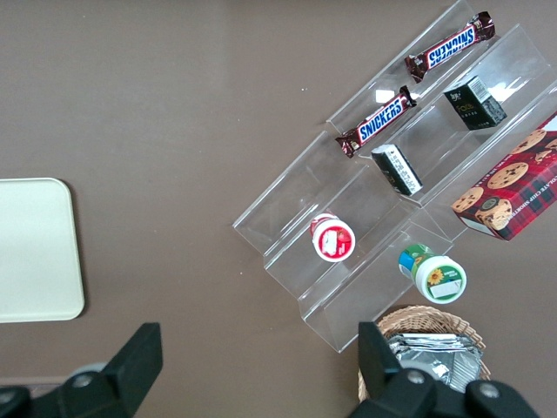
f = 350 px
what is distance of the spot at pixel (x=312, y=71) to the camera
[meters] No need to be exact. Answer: 0.57 m.
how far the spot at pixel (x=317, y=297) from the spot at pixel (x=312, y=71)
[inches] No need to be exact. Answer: 14 in.
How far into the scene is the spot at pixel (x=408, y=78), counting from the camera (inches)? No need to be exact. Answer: 22 in.
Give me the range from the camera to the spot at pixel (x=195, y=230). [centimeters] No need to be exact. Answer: 60 cm.
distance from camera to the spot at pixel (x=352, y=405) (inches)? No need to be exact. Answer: 27 in.
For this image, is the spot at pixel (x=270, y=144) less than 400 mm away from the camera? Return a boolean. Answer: False
